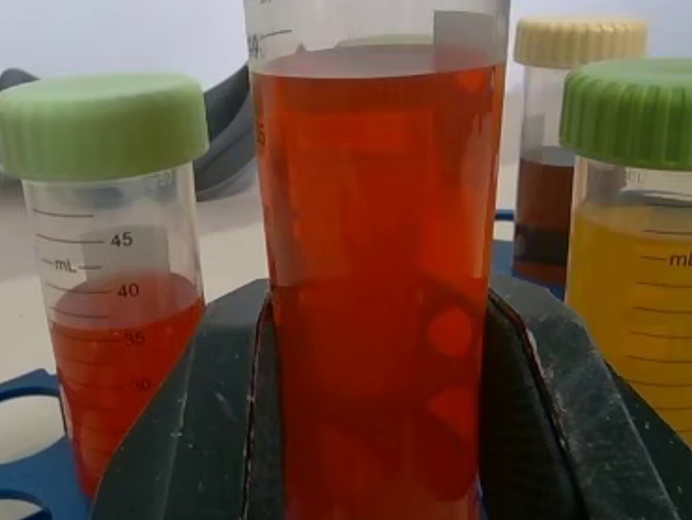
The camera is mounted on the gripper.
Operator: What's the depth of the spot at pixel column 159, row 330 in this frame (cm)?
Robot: 13 centimeters.
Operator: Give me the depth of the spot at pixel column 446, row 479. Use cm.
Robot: 9 centimeters.
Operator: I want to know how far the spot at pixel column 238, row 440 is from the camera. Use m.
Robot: 0.06 meters.
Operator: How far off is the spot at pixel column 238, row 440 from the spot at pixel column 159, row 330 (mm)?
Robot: 73 millimeters.
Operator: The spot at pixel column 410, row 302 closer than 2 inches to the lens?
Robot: No.
